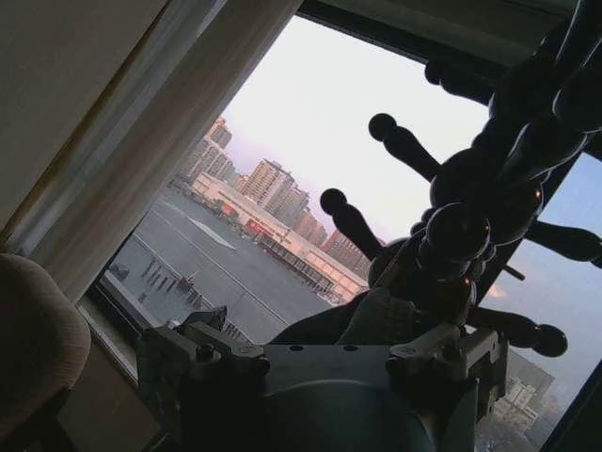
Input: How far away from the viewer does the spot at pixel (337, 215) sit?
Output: approx. 12.9 inches
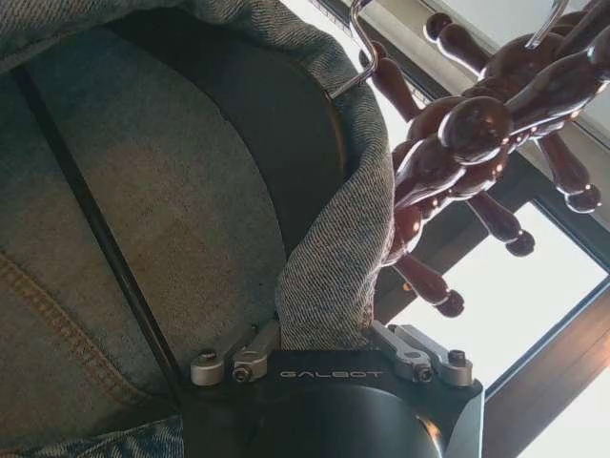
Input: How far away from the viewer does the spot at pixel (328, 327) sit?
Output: approx. 4.7 inches
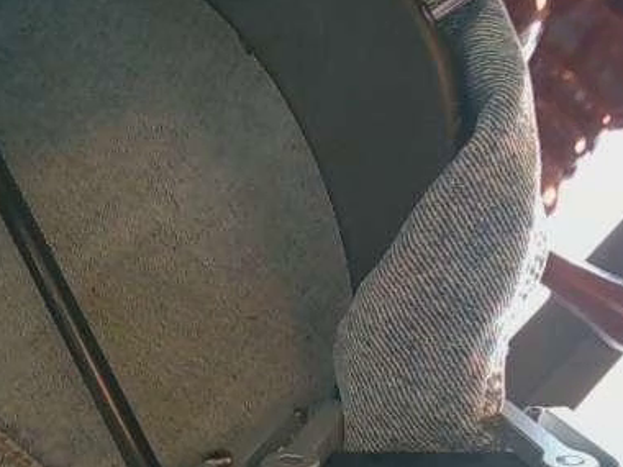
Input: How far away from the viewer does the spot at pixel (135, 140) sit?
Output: approx. 6.1 inches
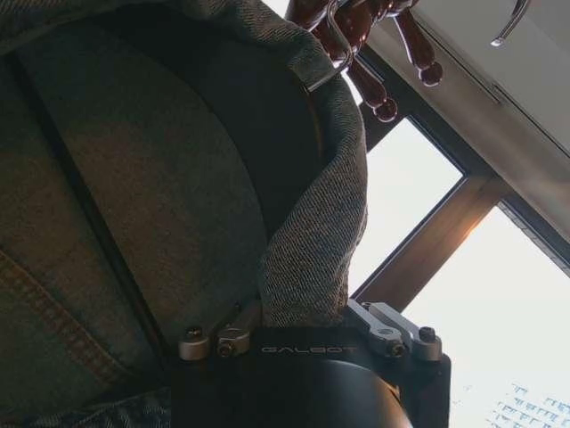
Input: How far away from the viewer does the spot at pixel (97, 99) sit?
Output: approx. 6.2 inches
